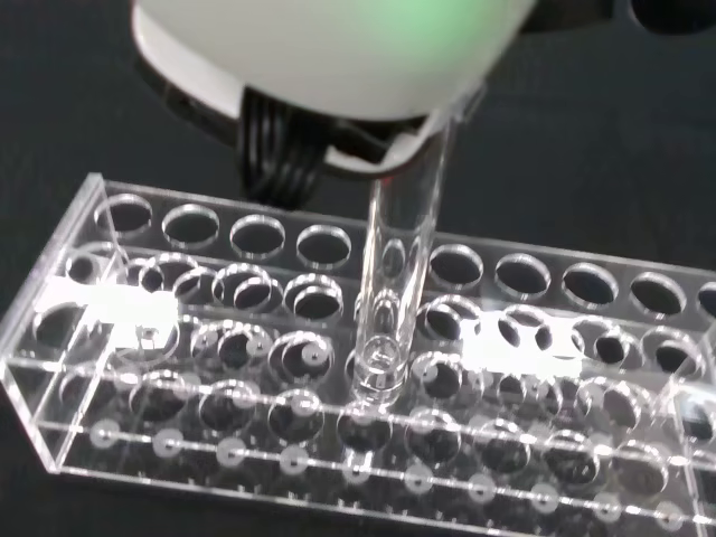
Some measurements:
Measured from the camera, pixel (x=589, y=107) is 45.8 cm away.
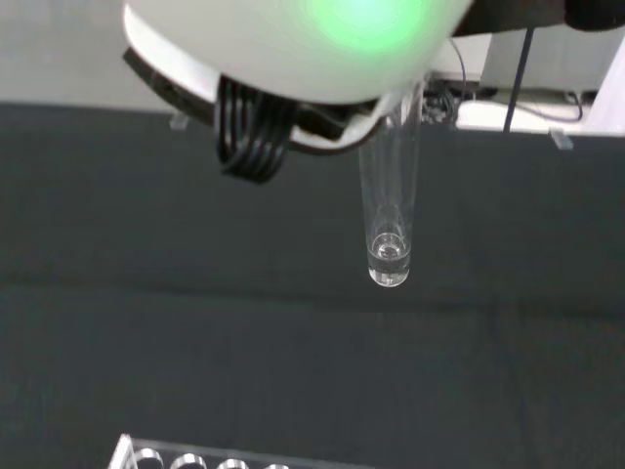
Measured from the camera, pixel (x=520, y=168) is 73.7 cm away.
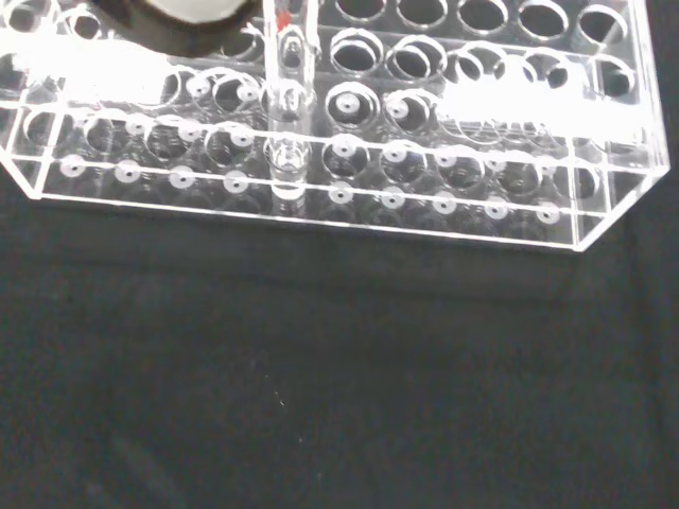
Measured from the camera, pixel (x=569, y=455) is 26.4 cm away.
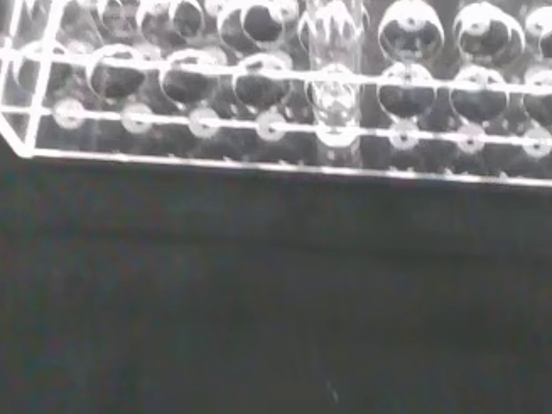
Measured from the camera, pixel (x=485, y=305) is 34.7 cm away.
